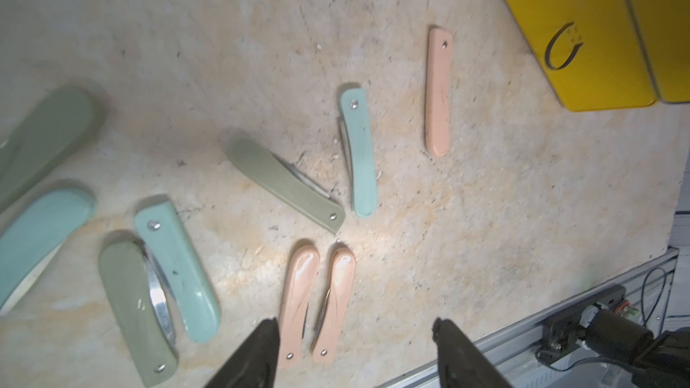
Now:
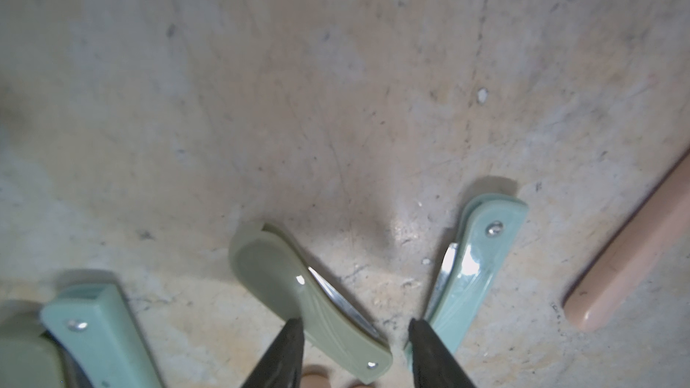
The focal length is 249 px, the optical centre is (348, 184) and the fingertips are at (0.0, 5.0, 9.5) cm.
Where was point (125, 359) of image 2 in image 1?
[184, 247]
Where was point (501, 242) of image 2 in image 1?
[361, 110]
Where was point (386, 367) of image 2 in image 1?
[343, 217]
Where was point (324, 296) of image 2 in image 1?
[286, 171]
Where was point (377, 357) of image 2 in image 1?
[333, 209]
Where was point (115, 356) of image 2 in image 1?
[178, 246]
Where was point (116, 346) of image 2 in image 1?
[178, 236]
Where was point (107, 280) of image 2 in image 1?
[164, 200]
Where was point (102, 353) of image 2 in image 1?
[170, 245]
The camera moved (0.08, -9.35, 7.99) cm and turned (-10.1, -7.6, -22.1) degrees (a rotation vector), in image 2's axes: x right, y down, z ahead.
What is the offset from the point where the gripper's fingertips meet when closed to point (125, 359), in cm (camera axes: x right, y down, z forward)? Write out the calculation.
Match in image 1: (184, 247)
Lens distortion: small
Without the rotation = (184, 247) rotated by (10.1, 7.6, 22.1) degrees = (226, 146)
Shift in y = 146 - 359 = -213 px
Pixels from centre = 146 - 184 = -38 px
Depth = (focal length * move down - pixels from centre * move ahead) / shift = (249 * (-9.35) - (-38) * 7.99) / (-213) = (-2328.15 - (-303.62)) / (-213) = -2024.53 / (-213) = 9.5 cm
Right of the camera ~ -8.7 cm
Down from the camera ~ 6.3 cm
Offset = (right, down, depth) - fingertips = (-8.7, 6.3, 9.5) - (0.0, 5.0, 9.5) = (-8.7, 1.3, 0.0) cm
Between the fingers? no
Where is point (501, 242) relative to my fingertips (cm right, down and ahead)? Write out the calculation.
Match in image 1: (361, 110)
Lens distortion: small
Without the rotation = (361, 110) rotated by (10.1, 7.6, 22.1) degrees = (435, 76)
Shift in y = 76 - 242 = -166 px
Pixels from centre = 76 - 184 = -108 px
Depth = (focal length * move down - pixels from centre * move ahead) / shift = (249 * (-9.35) - (-108) * 7.99) / (-166) = (-2328.15 - (-862.92)) / (-166) = -1465.23 / (-166) = 8.8 cm
Right of the camera ~ 5.4 cm
Down from the camera ~ 1.9 cm
Offset = (right, down, depth) - fingertips = (5.4, 1.9, 8.8) - (0.0, 5.0, 9.5) = (5.4, -3.1, -0.7) cm
Between the fingers? no
